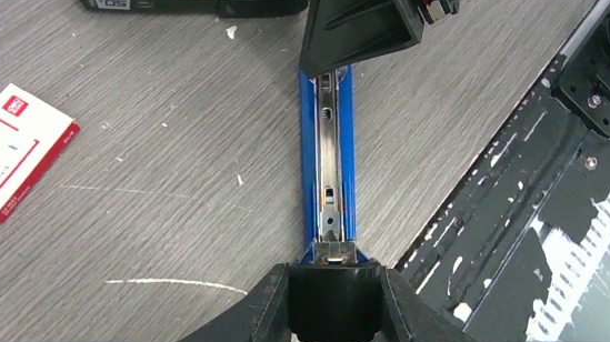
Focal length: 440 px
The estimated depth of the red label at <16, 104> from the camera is 24 cm.
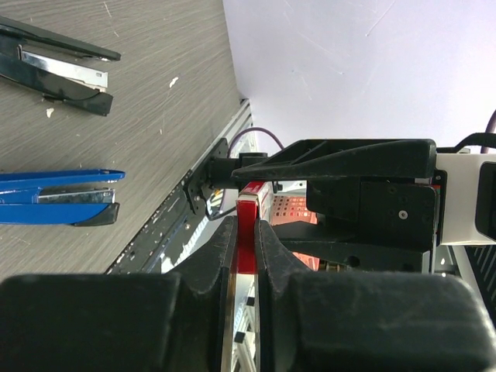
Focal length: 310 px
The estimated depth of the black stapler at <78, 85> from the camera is 29 cm.
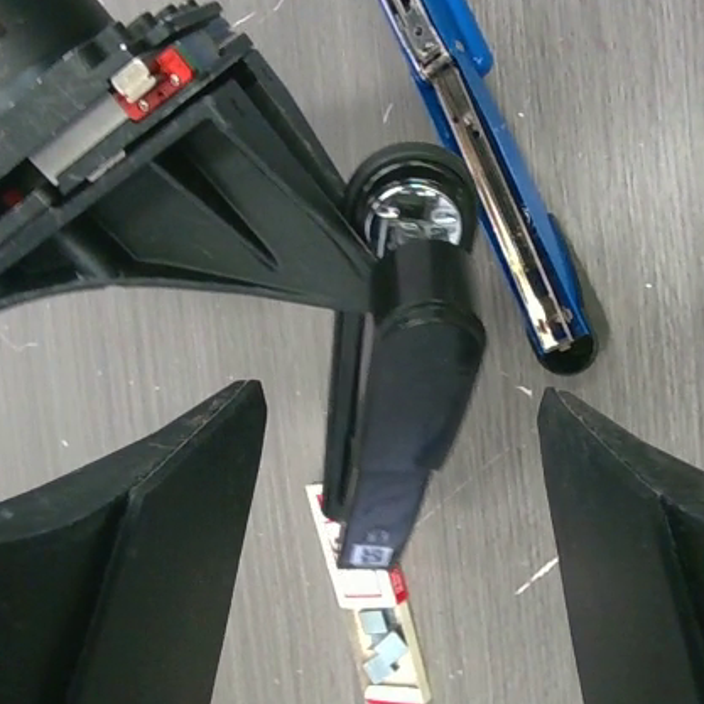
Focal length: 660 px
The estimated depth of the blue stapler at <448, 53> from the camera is 28 cm.
